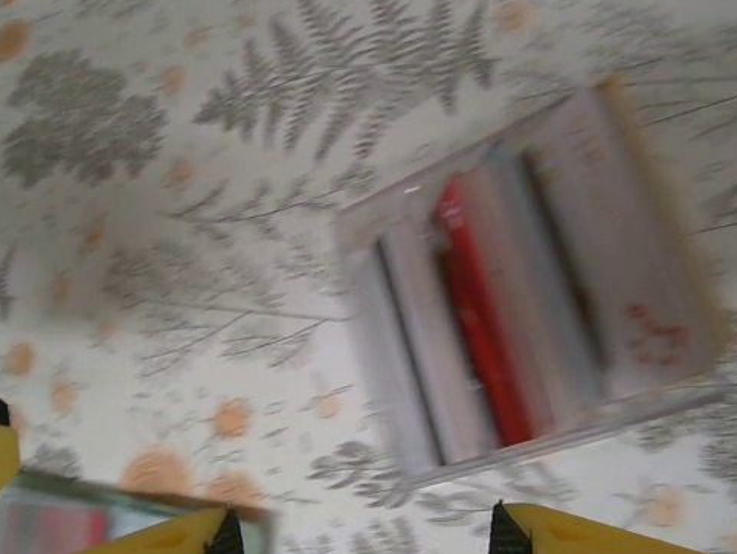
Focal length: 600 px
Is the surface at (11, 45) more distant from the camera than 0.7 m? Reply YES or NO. NO.
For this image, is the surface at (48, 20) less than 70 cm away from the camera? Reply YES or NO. YES.
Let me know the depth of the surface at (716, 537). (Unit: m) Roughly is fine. Around 0.20 m.
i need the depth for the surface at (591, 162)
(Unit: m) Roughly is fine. Around 0.18 m.
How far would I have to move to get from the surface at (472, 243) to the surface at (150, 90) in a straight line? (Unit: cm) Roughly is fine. Around 23 cm.
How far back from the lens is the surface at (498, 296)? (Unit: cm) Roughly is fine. Around 18 cm.
